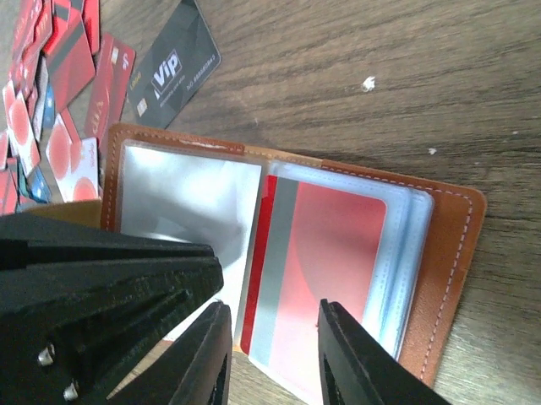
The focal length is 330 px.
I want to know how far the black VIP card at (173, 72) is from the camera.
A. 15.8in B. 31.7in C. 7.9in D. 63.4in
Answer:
C
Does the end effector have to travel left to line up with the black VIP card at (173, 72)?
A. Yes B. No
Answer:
A
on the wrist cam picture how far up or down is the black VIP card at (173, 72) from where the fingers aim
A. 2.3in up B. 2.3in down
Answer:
A
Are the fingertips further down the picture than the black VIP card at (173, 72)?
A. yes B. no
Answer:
A
